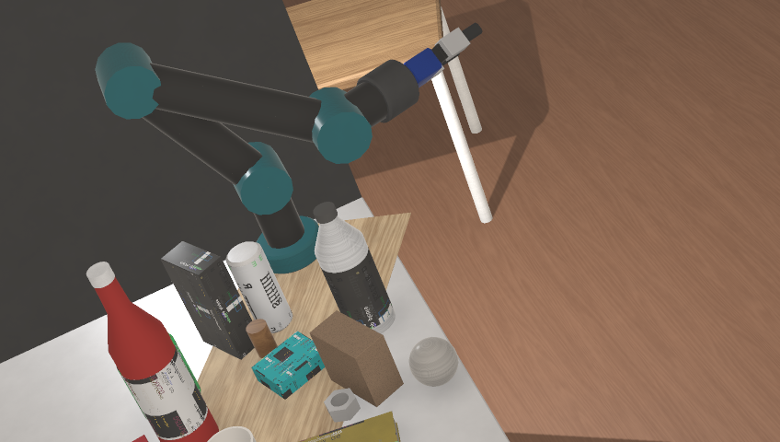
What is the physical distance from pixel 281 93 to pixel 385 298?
0.32m

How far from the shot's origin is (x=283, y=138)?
228.1 centimetres

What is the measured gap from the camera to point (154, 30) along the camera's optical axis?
2126mm

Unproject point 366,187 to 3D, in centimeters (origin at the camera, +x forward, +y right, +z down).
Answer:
(348.9, -5.8, -8.3)

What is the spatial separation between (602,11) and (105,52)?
212.3 centimetres

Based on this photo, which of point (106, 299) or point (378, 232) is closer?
point (106, 299)

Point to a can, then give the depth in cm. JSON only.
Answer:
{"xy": [258, 285], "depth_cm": 196.3}

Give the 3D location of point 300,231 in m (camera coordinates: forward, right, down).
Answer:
(2.120, -0.134, 0.016)

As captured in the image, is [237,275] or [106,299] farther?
[237,275]

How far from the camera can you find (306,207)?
2358 millimetres

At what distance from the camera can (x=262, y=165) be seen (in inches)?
79.87

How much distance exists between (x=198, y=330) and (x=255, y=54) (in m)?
0.45

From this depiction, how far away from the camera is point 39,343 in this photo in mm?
2329

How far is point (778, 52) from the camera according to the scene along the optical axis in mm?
3393

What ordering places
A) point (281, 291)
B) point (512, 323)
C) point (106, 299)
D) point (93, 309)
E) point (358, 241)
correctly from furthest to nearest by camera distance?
point (512, 323) > point (93, 309) > point (281, 291) > point (358, 241) > point (106, 299)

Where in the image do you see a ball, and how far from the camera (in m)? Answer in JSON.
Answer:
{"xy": [433, 361], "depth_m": 1.781}

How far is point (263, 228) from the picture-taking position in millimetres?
2105

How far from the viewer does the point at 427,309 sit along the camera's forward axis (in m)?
1.95

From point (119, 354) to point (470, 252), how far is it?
1.49 meters
